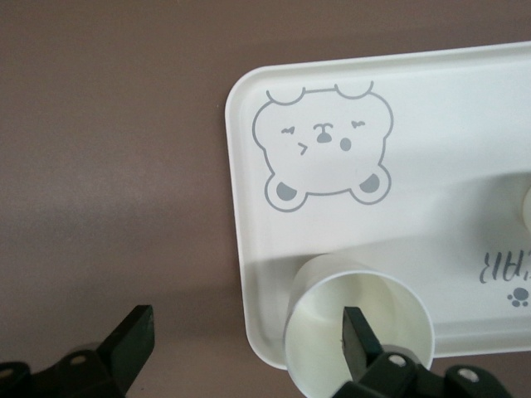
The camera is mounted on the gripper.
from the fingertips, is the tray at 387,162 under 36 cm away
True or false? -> true
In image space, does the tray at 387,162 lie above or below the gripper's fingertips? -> In the photo, the tray at 387,162 is above the gripper's fingertips.
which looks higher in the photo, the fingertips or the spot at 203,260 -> The spot at 203,260 is higher in the photo.
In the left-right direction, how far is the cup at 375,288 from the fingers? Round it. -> Should be 9 cm right.
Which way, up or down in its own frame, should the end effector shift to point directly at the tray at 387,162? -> Move the gripper up.
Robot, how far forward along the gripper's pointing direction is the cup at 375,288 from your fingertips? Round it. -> 7 cm forward.
